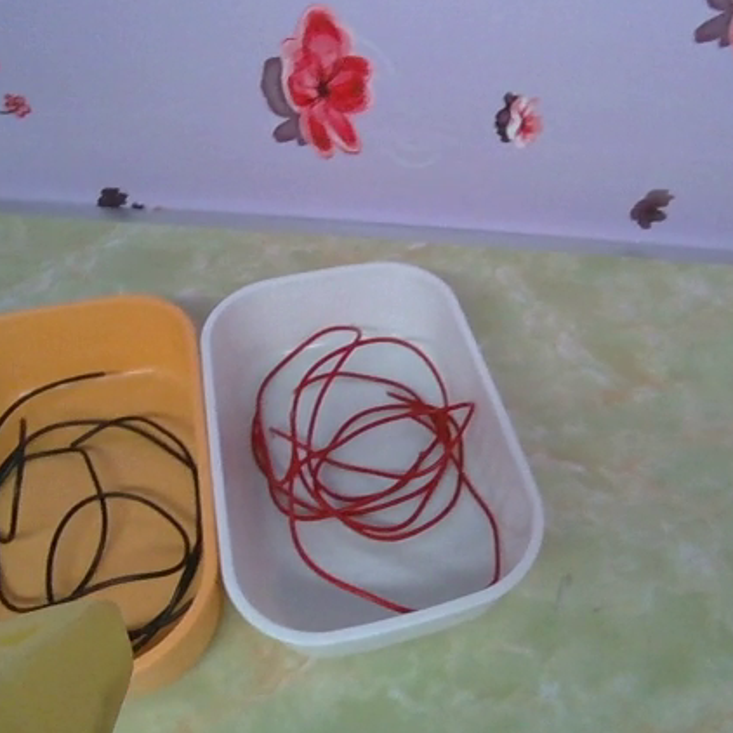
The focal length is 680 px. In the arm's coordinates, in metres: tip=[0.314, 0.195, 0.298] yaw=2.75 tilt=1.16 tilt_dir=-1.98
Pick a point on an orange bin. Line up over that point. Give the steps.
Orange bin: pixel (136, 339)
Spot straight below the gripper: below the image
Error right in the image ≈ -0.205 m
Error up in the image ≈ 0.280 m
Image right, in the arm's axes = (cos(yaw), sin(yaw)) = (cos(2.75), sin(2.75)) = (-0.924, 0.382)
Image up, in the arm's axes = (-sin(yaw), cos(yaw)) = (-0.382, -0.924)
Move = error right · image right + error up · image up = -0.205 · (-0.924, 0.382) + 0.280 · (-0.382, -0.924) = (0.082, -0.337) m
New position = tip + move = (0.314, 0.195) + (0.082, -0.337) = (0.396, -0.142) m
Length of the move = √(0.082² + (-0.337)²) = 0.347 m
Lined up to begin with (within 0.02 m)? 0.347 ≥ 0.02, so no
